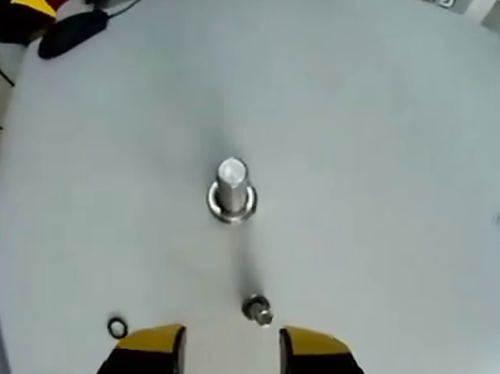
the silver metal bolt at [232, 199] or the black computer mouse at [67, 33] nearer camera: the silver metal bolt
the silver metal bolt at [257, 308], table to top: 61 mm
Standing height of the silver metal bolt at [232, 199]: 68 mm
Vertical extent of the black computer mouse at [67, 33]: 30 mm
